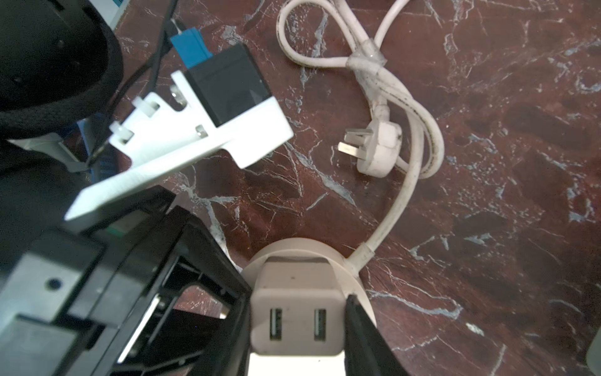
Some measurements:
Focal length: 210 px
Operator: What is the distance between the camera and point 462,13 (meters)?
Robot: roughly 0.170 m
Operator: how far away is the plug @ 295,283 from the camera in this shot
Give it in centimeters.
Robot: roughly 9.1 cm
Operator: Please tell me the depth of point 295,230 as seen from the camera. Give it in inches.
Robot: roughly 6.8 in
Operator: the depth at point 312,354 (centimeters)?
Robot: roughly 8.2 cm
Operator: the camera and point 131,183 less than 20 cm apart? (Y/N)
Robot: Y
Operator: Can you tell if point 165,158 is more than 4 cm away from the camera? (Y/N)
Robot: Y
